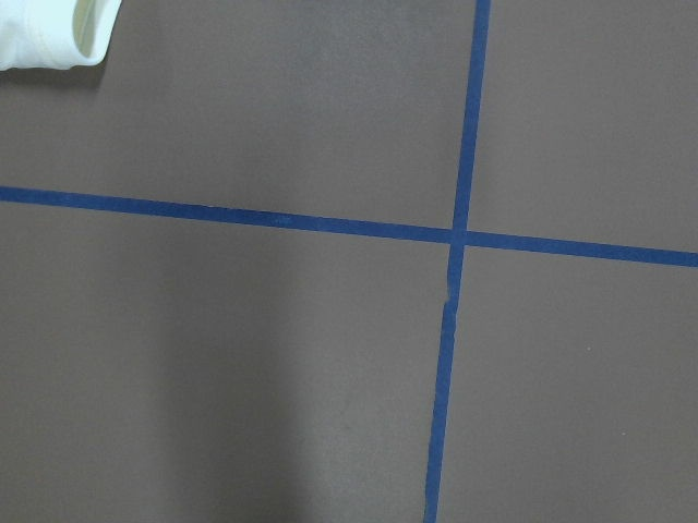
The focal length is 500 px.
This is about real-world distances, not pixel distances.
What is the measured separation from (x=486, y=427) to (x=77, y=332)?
0.286 metres

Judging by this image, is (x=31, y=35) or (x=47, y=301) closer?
(x=31, y=35)

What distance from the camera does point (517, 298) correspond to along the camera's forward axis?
34.7 centimetres

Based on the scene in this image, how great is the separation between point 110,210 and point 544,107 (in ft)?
0.991

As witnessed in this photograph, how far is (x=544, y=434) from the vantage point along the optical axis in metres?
0.350

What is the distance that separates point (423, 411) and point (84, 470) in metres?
0.235

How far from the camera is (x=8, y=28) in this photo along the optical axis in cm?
30.8

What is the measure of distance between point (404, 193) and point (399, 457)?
0.182 metres

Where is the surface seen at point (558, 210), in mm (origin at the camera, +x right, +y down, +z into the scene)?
(143, -34, 346)

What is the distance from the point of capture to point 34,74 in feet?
1.103

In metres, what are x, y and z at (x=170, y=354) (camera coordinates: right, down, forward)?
(-0.122, 0.064, 0.342)

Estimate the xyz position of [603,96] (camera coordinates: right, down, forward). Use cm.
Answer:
(17.3, -11.2, 34.5)

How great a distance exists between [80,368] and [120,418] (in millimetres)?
44

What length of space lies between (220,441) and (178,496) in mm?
48

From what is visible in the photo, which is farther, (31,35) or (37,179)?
(37,179)

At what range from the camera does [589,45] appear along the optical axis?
0.344 meters

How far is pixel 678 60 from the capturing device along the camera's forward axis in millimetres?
345

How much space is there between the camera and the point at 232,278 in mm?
342

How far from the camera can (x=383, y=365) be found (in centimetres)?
34.6

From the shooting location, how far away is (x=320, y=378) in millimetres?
345
